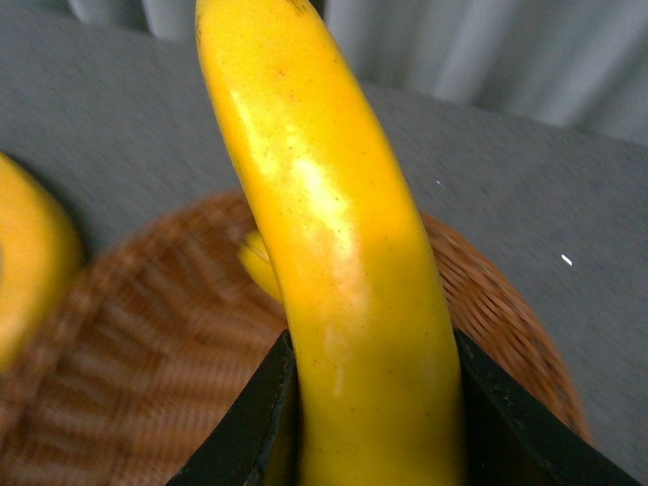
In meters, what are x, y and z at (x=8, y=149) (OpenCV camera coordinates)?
(-0.269, -0.084, 0.340)

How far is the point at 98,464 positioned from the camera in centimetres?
18.8

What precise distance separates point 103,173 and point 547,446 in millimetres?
362

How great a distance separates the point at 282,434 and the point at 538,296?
11.01 inches

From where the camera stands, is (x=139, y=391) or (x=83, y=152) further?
(x=83, y=152)

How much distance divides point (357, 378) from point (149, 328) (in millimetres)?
177

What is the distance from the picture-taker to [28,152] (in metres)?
0.340

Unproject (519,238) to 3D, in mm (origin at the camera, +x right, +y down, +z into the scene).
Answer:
(157, -8, 323)

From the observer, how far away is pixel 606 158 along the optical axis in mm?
393

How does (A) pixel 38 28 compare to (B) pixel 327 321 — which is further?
(A) pixel 38 28

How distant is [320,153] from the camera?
8.0cm

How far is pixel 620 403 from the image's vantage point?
25.9 centimetres

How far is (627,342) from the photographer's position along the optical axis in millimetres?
282

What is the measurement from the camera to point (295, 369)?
81 mm

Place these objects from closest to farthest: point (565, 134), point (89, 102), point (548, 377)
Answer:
point (548, 377)
point (89, 102)
point (565, 134)

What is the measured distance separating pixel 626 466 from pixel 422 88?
355mm

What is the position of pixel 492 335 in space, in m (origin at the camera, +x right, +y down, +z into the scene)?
(0.095, 0.049, 0.226)

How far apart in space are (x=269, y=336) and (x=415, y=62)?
0.996ft

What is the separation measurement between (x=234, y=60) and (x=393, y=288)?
0.197 ft

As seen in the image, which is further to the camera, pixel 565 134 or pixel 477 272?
pixel 565 134

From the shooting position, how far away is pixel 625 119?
0.377 metres

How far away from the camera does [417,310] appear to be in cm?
7.6

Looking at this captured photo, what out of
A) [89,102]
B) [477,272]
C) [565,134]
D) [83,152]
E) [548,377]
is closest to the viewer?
[548,377]
